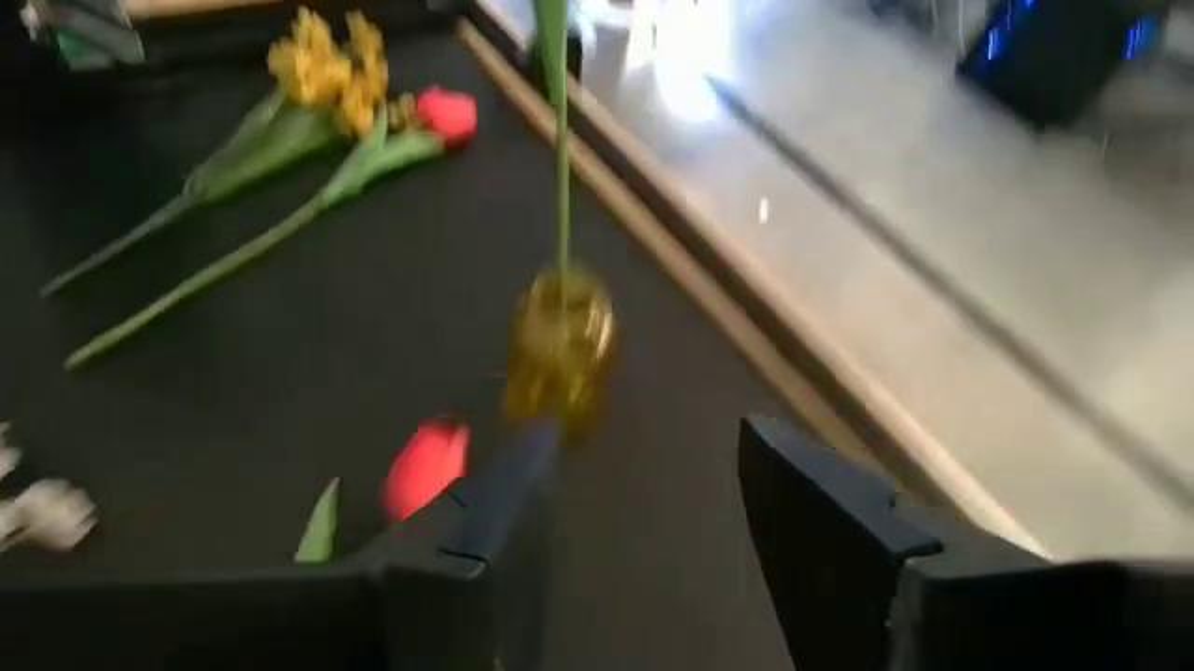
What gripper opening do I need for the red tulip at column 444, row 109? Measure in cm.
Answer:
5.4 cm
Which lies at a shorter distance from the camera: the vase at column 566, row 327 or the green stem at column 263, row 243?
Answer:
The vase
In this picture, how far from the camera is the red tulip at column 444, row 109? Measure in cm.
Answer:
49.5 cm
